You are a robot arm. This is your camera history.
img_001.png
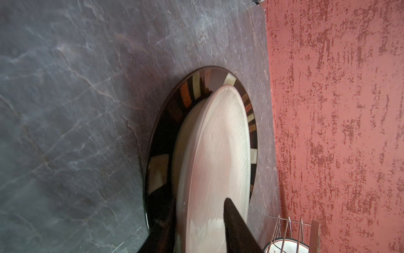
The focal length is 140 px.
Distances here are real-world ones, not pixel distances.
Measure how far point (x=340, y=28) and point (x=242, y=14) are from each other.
228 mm
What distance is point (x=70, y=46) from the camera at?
93 mm
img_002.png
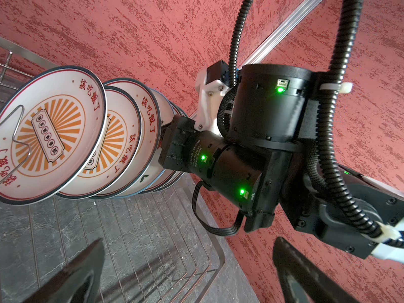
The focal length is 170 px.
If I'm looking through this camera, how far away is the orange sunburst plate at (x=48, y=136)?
210 mm
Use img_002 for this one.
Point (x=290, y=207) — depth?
156 mm
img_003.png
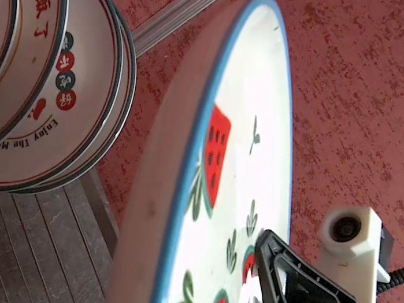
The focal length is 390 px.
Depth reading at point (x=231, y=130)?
164 mm
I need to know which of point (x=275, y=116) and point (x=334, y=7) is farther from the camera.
point (x=334, y=7)
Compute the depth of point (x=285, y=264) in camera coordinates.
228 mm
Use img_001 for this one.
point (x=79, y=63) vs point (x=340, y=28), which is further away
point (x=340, y=28)
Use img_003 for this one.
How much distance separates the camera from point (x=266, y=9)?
152 mm
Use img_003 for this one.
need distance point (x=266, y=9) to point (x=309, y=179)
588 mm
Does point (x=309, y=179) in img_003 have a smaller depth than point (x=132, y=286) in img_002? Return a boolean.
false
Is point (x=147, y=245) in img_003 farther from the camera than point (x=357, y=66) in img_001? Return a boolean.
false
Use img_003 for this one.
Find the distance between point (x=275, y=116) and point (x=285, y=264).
78 mm
